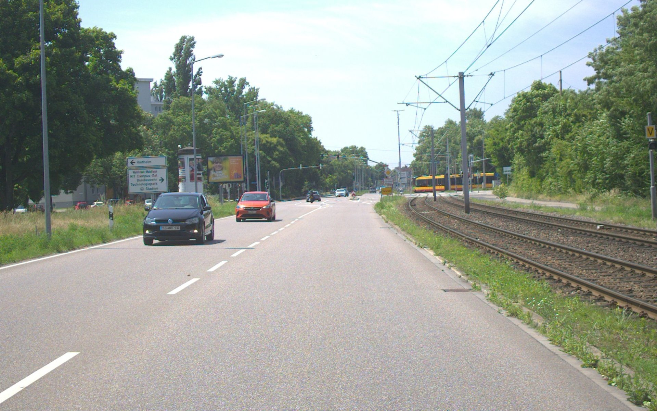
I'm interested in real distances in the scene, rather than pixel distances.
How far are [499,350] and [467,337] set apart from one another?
987 mm

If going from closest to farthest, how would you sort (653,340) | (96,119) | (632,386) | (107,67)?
1. (632,386)
2. (653,340)
3. (96,119)
4. (107,67)

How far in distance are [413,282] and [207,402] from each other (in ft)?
36.9

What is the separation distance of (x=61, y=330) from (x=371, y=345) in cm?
364

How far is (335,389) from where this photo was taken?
29.6ft

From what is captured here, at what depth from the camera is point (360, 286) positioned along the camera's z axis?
18.3m

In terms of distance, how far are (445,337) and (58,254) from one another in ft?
57.2

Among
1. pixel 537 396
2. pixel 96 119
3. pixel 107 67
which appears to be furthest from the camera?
pixel 107 67

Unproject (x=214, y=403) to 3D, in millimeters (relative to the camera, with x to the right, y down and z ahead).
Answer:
(-800, 1430, 8370)

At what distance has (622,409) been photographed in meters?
8.19

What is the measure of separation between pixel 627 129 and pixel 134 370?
5983 cm

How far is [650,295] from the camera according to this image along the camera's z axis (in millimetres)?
16606

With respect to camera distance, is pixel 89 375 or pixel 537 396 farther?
pixel 89 375

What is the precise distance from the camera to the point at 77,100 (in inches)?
2902

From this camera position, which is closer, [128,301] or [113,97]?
[128,301]

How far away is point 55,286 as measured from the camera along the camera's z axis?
62.3 ft

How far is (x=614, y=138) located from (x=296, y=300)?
59154mm

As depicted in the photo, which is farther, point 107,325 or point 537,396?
point 107,325

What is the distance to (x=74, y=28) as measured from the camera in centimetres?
7331

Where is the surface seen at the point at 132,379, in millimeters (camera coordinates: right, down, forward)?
(-1568, 1427, 9469)

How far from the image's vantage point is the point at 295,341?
11.7 metres

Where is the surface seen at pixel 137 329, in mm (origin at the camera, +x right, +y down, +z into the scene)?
(-2065, 1390, 12789)

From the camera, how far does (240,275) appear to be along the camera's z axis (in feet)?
67.9
